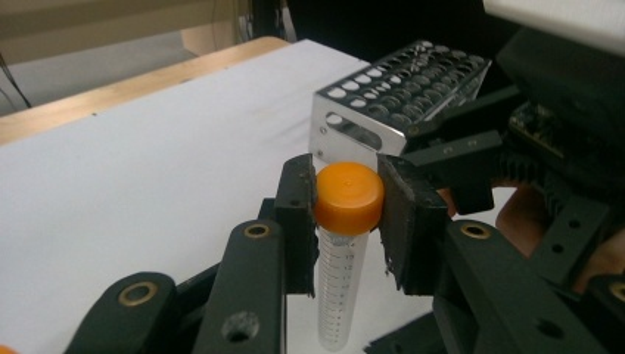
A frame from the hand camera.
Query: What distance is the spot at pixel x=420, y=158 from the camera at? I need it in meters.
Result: 0.151
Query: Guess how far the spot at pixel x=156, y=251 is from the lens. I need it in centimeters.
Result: 25.3
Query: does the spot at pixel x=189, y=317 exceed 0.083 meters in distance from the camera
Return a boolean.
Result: False
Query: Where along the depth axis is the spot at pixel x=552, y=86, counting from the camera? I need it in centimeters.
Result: 9.9
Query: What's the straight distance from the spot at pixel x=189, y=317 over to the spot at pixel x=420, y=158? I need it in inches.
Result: 4.8
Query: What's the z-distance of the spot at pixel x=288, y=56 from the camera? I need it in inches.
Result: 21.9
